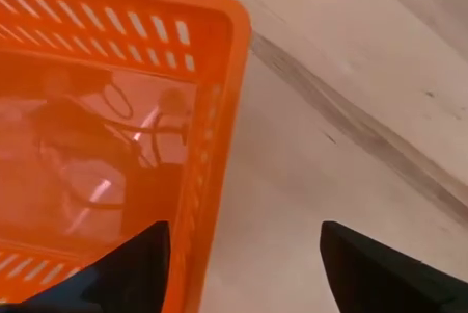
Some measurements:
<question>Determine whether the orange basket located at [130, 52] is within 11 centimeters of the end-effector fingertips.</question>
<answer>yes</answer>
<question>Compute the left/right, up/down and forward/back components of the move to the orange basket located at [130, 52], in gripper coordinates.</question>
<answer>4.3 centimeters to the left, 5.4 centimeters up, 3.6 centimeters forward</answer>
